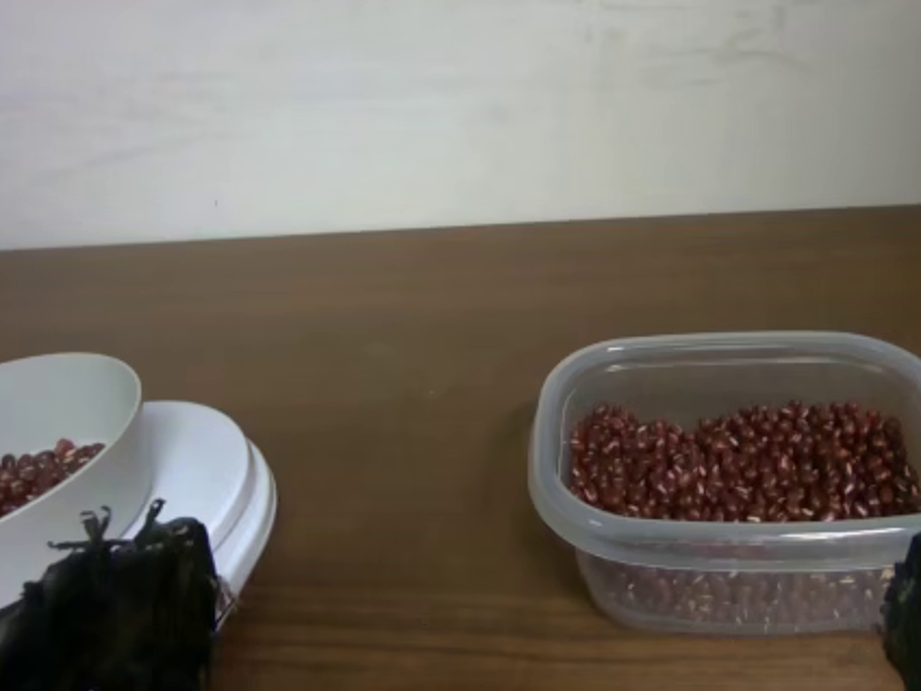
(1) How far away along the pointing direction is the round white bowl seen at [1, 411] from the gripper fingertips? Answer in a sentence.
Solution: Counting only the direction the gripper points, the round white bowl is ahead of the jaw tips by 19.1 centimetres.
(2) How far do I need to slide sideways to line up with the round white bowl? Answer in a sentence.
Solution: To be in line with the round white bowl, the fingertips should slide 25.4 centimetres to the left.
